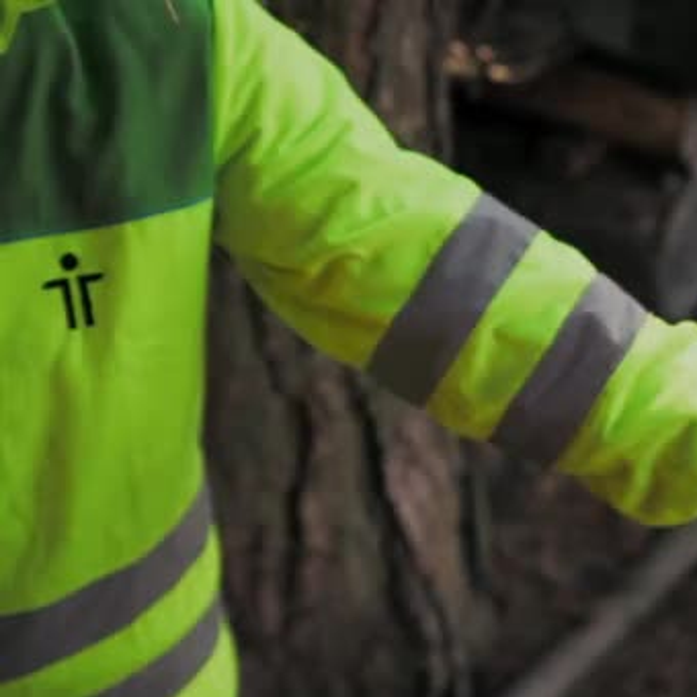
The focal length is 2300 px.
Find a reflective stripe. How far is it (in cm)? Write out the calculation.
Location: (452, 300)
Endpoints: (392, 390), (509, 210)
Apparent size = √((509 − 392)² + (390 − 210)²) = 215 px
Physical size ≈ 15.2 cm
Distance = focal length × physical size ÷ apparent size = 2300 × 15.2 ÷ 215 = 162.6 cm
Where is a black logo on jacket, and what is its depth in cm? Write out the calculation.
Location: (76, 288)
Endpoints: (68, 255), (83, 324)
Apparent size = √((83 − 68)² + (324 − 255)²) = 71 px
Physical size ≈ 4.9 cm
Distance = focal length × physical size ÷ apparent size = 2300 × 4.9 ÷ 71 = 158.7 cm
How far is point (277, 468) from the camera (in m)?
2.267
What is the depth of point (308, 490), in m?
2.290
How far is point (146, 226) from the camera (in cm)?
159.3
